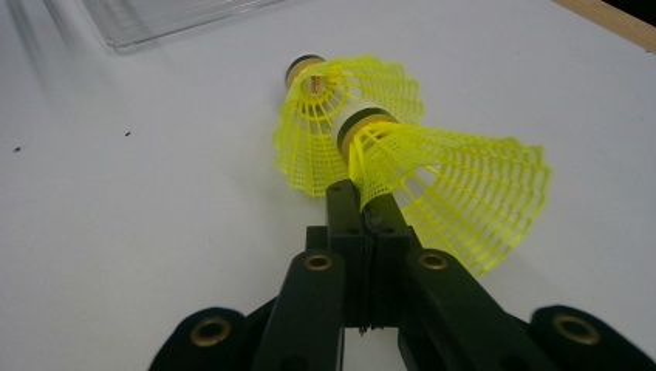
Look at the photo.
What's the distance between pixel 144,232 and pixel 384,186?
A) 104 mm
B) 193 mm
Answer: A) 104 mm
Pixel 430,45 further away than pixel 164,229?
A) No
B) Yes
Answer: B) Yes
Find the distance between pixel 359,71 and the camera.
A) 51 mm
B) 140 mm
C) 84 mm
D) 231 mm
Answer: B) 140 mm
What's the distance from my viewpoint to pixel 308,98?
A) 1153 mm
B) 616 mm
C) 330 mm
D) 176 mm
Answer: D) 176 mm
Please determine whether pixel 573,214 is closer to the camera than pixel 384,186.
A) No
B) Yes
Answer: A) No
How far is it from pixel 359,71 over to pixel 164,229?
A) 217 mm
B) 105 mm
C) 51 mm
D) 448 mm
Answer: B) 105 mm
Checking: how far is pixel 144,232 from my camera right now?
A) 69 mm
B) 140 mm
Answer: B) 140 mm
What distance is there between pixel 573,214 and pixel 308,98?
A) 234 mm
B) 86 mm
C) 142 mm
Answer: C) 142 mm
